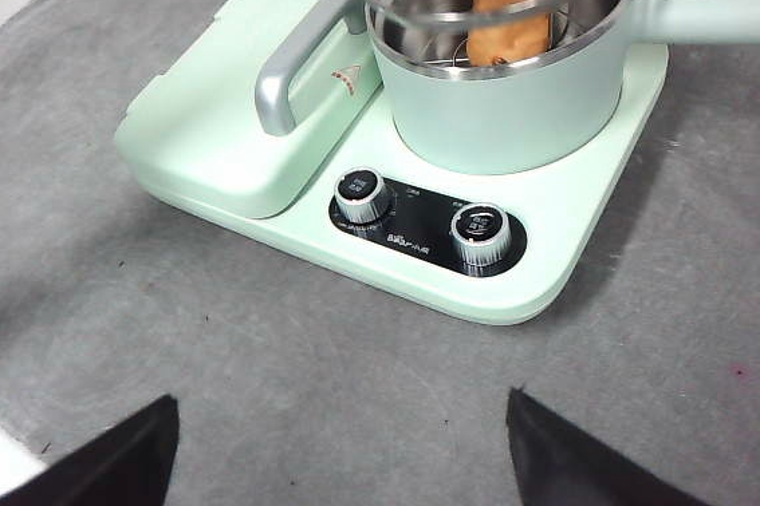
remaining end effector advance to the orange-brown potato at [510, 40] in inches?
10.9

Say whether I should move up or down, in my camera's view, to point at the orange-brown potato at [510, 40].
up

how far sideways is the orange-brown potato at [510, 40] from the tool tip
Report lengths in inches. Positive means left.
-3.9

